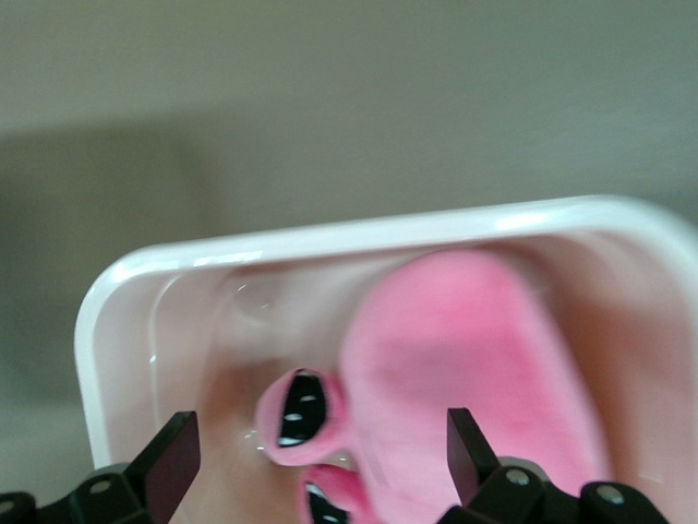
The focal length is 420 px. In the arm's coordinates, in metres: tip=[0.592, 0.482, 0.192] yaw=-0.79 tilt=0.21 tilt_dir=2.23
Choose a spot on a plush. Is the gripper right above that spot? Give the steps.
Plush: at (452, 332)
Spot straight below the gripper: (371, 335)
Error right in the picture: about 0.052 m
Error up in the picture: about 0.006 m
Picture right, in the arm's axes = (cos(yaw), sin(yaw)) = (cos(-0.79), sin(-0.79)) = (0.704, -0.710)
Picture up, in the arm's axes = (-sin(yaw), cos(yaw)) = (0.710, 0.704)
Move = error right * picture right + error up * picture up = 0.052 * (0.704, -0.710) + 0.006 * (0.710, 0.704) = (0.041, -0.033) m
New position = tip + move = (0.592, 0.482) + (0.041, -0.033) = (0.633, 0.449) m
Distance to move = sqrt(0.041^2 + (-0.033)^2) = 0.053 m
Lined up (within 0.02 m)? 0.053 >= 0.02, so no
